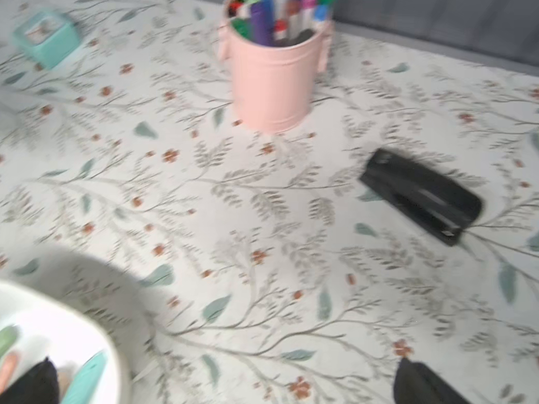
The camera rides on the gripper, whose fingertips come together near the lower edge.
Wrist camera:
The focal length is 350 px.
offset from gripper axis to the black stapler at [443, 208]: Right 19 centimetres and down 7 centimetres
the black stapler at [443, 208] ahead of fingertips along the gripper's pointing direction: 21 centimetres
